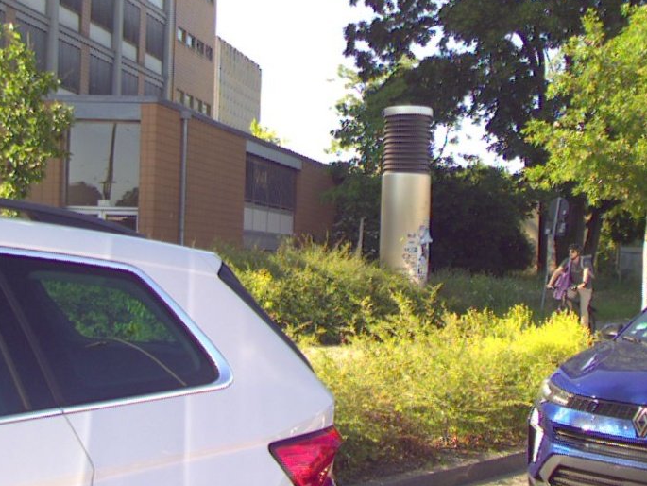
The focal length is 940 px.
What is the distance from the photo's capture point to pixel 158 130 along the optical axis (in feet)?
74.6

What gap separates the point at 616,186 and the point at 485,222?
3134 centimetres

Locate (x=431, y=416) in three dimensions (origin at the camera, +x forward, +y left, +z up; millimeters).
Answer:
(7076, -779, -1242)

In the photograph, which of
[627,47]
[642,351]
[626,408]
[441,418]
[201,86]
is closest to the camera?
[626,408]

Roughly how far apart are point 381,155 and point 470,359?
13638 millimetres

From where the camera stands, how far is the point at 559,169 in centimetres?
1221

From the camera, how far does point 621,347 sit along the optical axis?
18.7 feet

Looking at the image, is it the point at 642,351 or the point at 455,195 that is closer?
the point at 642,351

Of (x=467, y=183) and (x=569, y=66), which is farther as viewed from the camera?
(x=467, y=183)

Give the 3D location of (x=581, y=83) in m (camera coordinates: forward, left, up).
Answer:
(11.79, -3.04, 1.83)

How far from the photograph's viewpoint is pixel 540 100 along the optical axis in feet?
105

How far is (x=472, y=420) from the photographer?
7805 millimetres

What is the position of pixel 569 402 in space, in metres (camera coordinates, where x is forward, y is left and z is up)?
(5.33, -1.33, -0.84)

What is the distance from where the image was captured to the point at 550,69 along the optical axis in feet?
38.6

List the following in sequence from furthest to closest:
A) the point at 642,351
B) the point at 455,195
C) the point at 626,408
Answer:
the point at 455,195, the point at 642,351, the point at 626,408

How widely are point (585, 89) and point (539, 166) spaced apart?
111 centimetres

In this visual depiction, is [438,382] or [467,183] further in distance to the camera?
[467,183]

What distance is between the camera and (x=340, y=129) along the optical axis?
22.9 meters

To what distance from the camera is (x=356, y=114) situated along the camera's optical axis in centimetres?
2314

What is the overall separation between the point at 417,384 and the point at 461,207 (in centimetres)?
3428

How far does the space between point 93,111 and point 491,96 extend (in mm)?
15878

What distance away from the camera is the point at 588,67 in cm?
1146

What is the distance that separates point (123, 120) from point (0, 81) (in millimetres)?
6817
